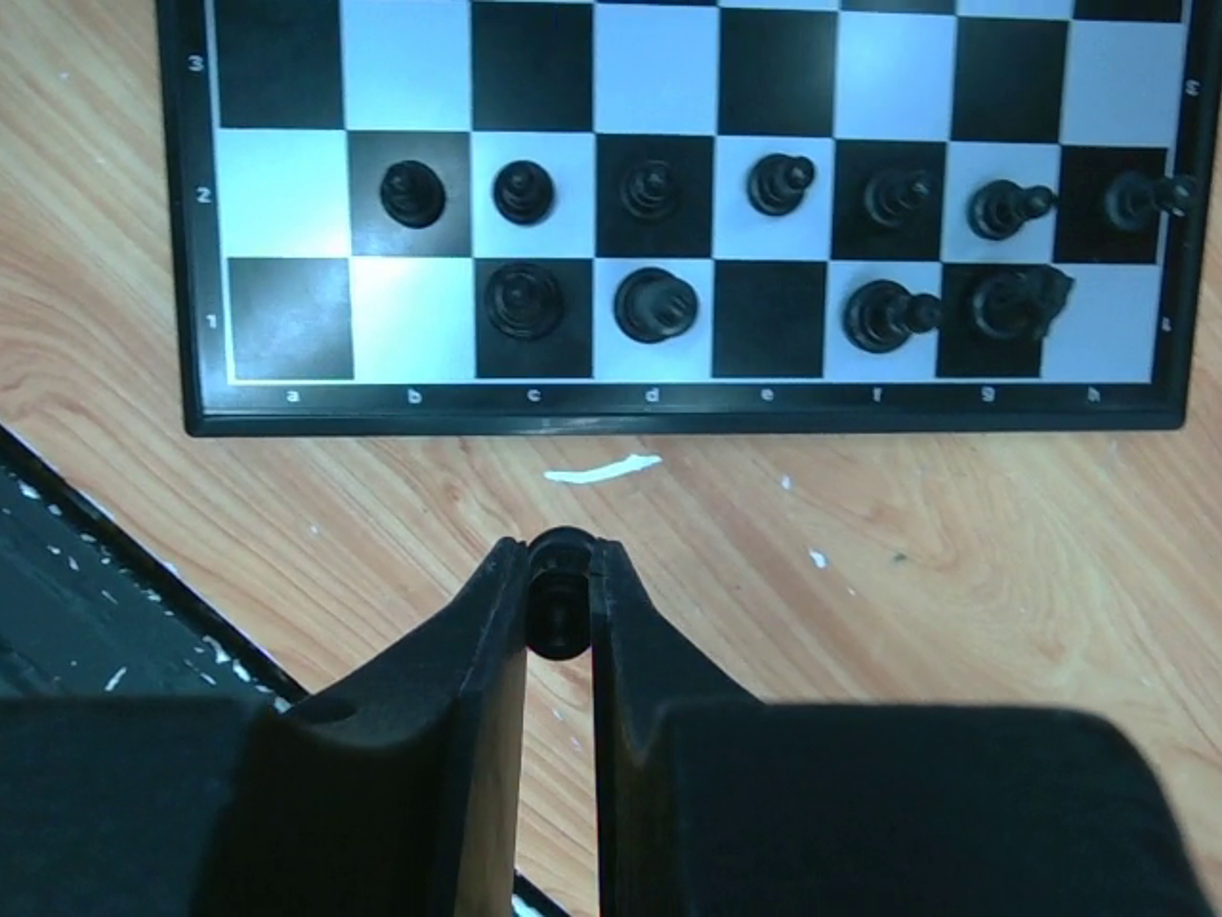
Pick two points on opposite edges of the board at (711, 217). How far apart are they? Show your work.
Physical size ~ 27.7 cm
Edges: (172, 217), (1205, 217)
Size in the image = 1205 - 172 = 1033 px
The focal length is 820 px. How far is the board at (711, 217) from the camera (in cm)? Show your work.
Depth = focal length * physical size / size in the image = 820 * 27.7 / 1033 = 22.0 cm
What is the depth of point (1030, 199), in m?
0.20
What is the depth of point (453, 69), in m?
0.20
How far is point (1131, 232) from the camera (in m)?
0.22
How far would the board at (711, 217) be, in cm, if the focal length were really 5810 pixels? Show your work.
Depth = focal length * physical size / size in the image = 5810 * 27.7 / 1033 = 155.8 cm
